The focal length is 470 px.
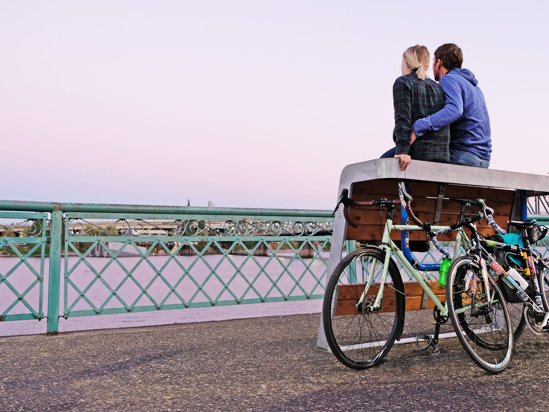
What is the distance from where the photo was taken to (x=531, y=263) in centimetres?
280

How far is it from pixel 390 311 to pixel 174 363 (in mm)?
1300

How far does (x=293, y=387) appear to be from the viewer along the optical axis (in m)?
2.26

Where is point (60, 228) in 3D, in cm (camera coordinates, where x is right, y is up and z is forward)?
(-172, -18, 397)

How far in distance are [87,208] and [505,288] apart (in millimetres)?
3235

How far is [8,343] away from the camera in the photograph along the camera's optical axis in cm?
348

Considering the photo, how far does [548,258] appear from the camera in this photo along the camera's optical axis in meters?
2.94

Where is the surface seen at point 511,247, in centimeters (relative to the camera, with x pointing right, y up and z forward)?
(145, -25, 280)

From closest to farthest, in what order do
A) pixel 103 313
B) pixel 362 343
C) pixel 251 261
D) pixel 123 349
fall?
1. pixel 362 343
2. pixel 123 349
3. pixel 103 313
4. pixel 251 261

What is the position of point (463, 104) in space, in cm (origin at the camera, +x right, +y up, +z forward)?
(119, 64, 291)

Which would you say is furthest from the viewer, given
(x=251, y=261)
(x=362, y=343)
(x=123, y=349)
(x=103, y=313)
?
(x=251, y=261)

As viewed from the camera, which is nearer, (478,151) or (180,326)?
(478,151)

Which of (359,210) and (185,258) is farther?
(185,258)

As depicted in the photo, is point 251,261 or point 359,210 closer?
point 359,210

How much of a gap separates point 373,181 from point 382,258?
1.50ft

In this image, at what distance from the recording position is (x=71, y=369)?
9.07 ft

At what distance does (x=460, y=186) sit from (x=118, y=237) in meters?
2.83

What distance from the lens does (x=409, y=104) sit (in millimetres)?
2763

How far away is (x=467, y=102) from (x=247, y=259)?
8.20 feet

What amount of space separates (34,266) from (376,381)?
2847mm

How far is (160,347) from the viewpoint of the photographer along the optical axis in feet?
10.7

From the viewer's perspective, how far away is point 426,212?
9.54ft

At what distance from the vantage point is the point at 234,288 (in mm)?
9991
